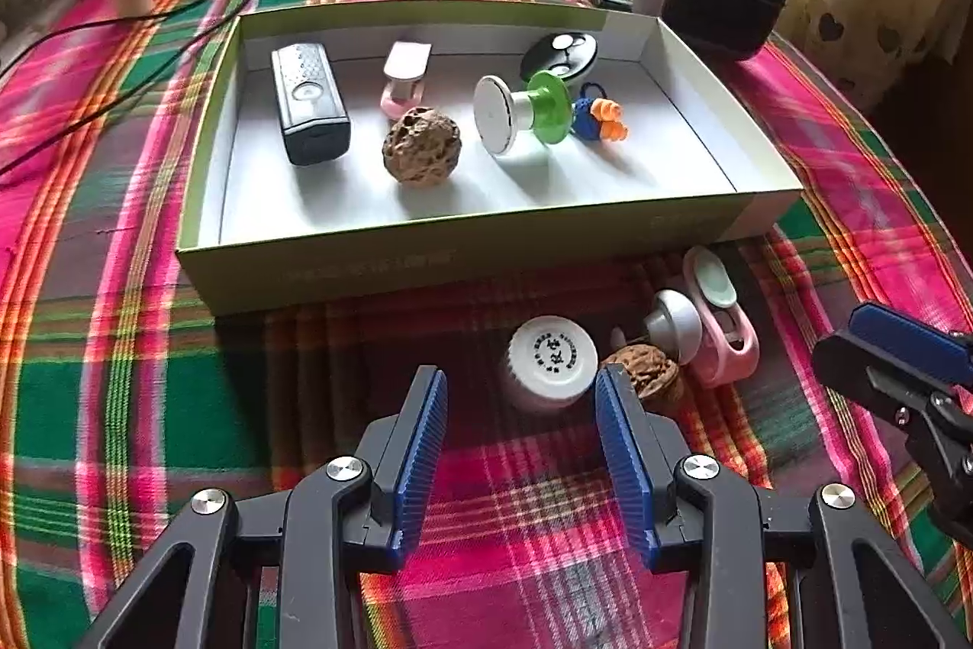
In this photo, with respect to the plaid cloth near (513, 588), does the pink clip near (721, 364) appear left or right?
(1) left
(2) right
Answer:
(2) right
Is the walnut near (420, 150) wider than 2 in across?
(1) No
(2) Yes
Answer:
(1) No
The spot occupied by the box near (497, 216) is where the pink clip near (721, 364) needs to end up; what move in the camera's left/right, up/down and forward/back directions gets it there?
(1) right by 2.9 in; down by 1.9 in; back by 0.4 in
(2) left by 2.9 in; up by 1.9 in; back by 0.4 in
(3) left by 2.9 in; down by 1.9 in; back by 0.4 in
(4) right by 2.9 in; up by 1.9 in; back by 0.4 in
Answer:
(2) left by 2.9 in; up by 1.9 in; back by 0.4 in
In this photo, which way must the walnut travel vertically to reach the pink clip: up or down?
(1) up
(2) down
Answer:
(2) down
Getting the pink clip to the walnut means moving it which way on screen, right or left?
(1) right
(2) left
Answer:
(2) left
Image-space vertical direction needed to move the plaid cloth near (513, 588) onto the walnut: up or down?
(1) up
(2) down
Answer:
(1) up
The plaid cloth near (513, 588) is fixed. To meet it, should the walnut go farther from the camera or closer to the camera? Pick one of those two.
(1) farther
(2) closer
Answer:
(2) closer
